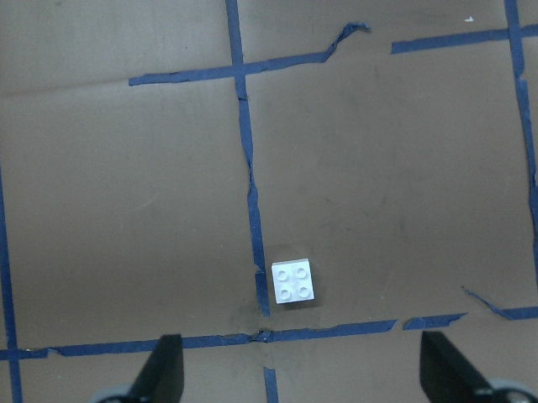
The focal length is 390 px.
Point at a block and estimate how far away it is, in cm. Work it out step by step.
Pixel: (292, 276)
Edges: (289, 261), (295, 301)
Size in pixels = sqrt((295 - 289)**2 + (301 - 261)**2) = 40 px
Physical size ~ 3.3 cm
Depth = focal length * physical size / size in pixels = 390 * 3.3 / 40 = 32.2 cm
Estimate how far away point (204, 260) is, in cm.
35.0
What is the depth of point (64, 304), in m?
0.359
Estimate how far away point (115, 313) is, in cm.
35.5
